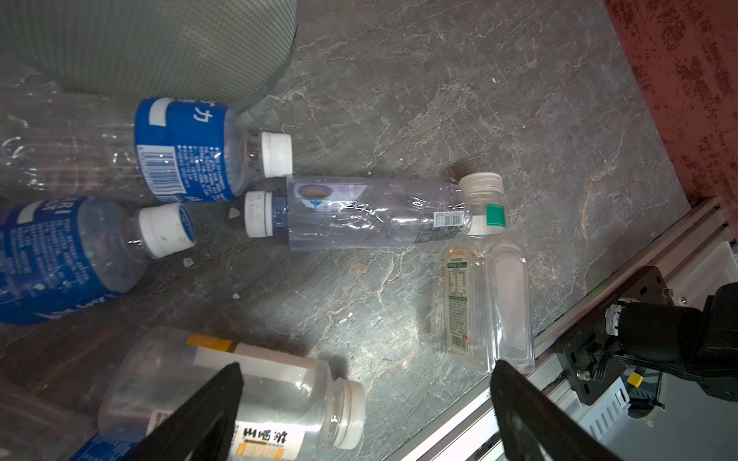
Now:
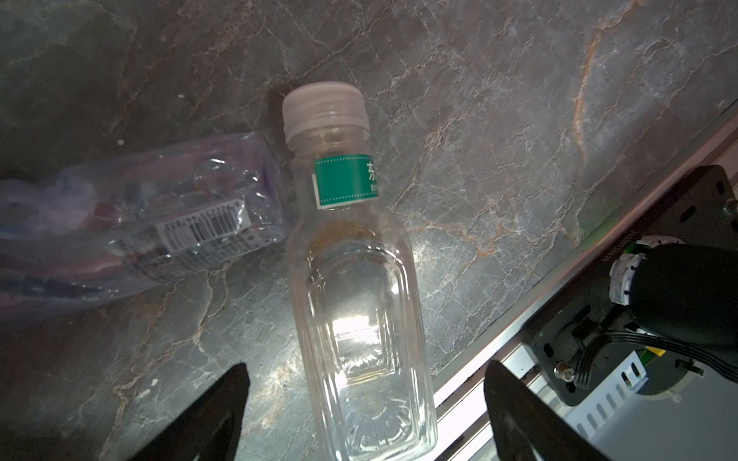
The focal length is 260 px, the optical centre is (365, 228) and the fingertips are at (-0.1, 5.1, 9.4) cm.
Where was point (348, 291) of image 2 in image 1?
[502, 268]
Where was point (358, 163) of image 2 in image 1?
[503, 210]
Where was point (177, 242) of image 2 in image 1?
[438, 222]
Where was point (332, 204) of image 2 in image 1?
[492, 226]
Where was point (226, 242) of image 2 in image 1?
[453, 229]
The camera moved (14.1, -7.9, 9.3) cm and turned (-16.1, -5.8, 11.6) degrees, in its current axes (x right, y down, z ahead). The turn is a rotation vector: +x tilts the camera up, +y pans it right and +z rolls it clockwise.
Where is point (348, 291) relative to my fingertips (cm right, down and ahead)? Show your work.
Match in image 1: (502, 268)
Lens distortion: small
Without the rotation = (502, 268) rotated by (16.1, 5.8, -11.6) degrees = (538, 162)
Parallax in x = 538 - 348 = 190 px
Pixels from centre = 538 - 365 = 173 px
Depth = (focal length · move right - pixels from centre · move ahead) / parallax = (260 · 14.1 - 173 · 9.3) / 190 = (3666 - 1608.9) / 190 = 2057.1 / 190 = 10.8 cm
Right of the camera = (x - centre x) · depth / focal length = (348 - 365) · 10.8 / 260 = -0.7 cm
Down from the camera = (y - centre y) · depth / focal length = (291 - 228) · 10.8 / 260 = 2.6 cm
From the fingertips = (right, down, depth) - fingertips = (-0.7, 2.6, 10.8) - (-0.1, 5.1, 9.4) = (-0.6, -2.5, 1.4) cm
Would the fingertips close on that exact spot? no
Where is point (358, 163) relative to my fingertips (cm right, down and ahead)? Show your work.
Match in image 1: (503, 210)
Lens distortion: small
Without the rotation = (503, 210) rotated by (16.1, 5.8, -11.6) degrees = (536, 94)
Parallax in x = 536 - 358 = 178 px
Pixels from centre = 536 - 365 = 171 px
Depth = (focal length · move right - pixels from centre · move ahead) / parallax = (260 · 14.1 - 171 · 9.3) / 178 = (3666 - 1590.3) / 178 = 2075.7 / 178 = 11.7 cm
Right of the camera = (x - centre x) · depth / focal length = (358 - 365) · 11.7 / 260 = -0.3 cm
Down from the camera = (y - centre y) · depth / focal length = (163 - 228) · 11.7 / 260 = -2.9 cm
From the fingertips = (right, down, depth) - fingertips = (-0.3, -2.9, 11.7) - (-0.1, 5.1, 9.4) = (-0.2, -8.0, 2.3) cm
Would the fingertips close on that exact spot? no
